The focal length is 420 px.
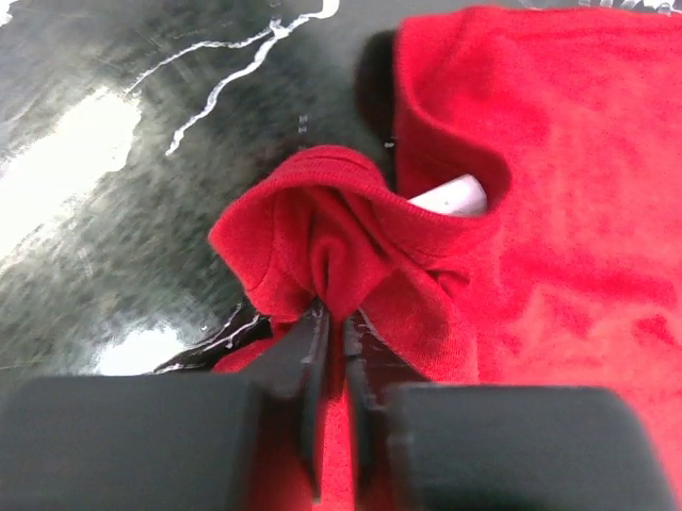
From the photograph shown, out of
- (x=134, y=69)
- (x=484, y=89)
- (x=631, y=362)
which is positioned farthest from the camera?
(x=631, y=362)

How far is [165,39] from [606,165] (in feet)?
0.527

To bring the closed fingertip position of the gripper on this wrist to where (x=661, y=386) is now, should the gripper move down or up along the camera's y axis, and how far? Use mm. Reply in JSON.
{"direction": "down", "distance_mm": 45}

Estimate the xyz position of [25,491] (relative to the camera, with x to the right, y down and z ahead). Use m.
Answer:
(-0.022, 0.016, 0.028)

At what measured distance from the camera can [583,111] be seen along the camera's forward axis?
0.498 ft

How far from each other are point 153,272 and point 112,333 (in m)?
0.025

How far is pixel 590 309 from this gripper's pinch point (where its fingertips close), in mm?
112

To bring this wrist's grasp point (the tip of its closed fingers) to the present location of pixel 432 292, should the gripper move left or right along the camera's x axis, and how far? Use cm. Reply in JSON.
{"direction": "right", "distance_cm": 3.2}

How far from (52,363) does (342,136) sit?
11.8 cm

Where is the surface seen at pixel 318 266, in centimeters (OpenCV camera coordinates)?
(-0.8, 0.2, 13.0)

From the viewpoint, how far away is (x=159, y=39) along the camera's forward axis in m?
0.113

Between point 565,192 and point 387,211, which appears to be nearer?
point 387,211

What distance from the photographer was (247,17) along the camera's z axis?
117 mm

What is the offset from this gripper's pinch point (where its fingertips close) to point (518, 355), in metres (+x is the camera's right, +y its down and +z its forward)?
(0.076, 0.021, 0.024)

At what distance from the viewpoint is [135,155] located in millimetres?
120

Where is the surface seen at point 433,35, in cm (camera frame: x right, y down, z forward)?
(2.9, -7.2, 13.2)

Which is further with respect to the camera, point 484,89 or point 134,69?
point 484,89

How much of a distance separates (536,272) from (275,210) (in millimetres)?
106

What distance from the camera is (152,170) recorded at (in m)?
0.123

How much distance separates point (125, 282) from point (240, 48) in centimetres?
7.9

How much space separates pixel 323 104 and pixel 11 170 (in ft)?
0.296

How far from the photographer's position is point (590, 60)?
0.487ft

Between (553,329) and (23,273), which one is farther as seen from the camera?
(553,329)

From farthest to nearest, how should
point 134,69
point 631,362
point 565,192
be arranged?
1. point 631,362
2. point 565,192
3. point 134,69

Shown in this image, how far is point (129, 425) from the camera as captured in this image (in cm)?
3.1

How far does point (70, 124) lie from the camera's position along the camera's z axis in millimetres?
113

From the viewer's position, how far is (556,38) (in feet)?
0.470
